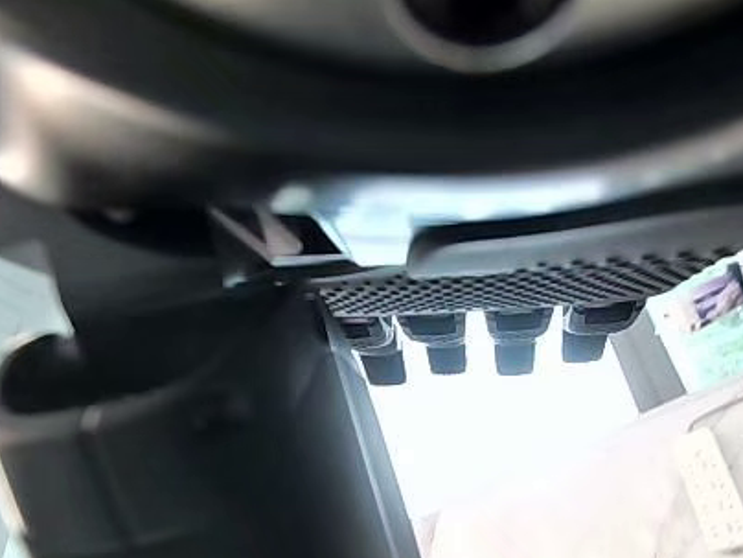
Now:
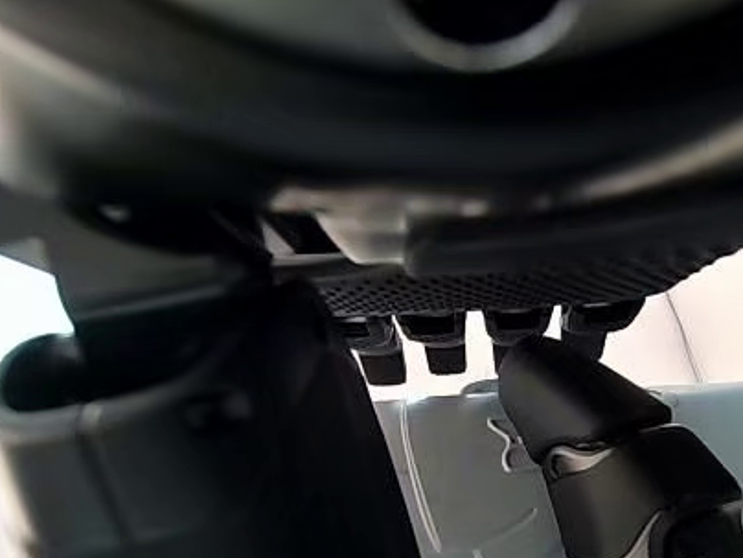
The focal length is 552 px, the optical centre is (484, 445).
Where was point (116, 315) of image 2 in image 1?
on the gripper
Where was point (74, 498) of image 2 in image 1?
on the gripper
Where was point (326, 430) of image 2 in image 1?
on the gripper
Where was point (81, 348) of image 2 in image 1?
on the gripper
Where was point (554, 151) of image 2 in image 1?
on the gripper
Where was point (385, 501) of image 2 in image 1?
on the gripper
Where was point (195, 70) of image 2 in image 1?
on the gripper
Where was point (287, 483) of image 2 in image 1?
on the gripper
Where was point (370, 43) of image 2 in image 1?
on the gripper
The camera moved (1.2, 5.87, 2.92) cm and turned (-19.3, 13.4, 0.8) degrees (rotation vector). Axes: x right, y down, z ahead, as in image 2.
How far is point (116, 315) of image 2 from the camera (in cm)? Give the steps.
Match in image 1: it moves with the camera, so can't triangulate
Depth by eye ≈ 5.2 cm
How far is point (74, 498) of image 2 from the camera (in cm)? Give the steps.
Match in image 1: it moves with the camera, so can't triangulate
Depth by eye ≈ 4.6 cm
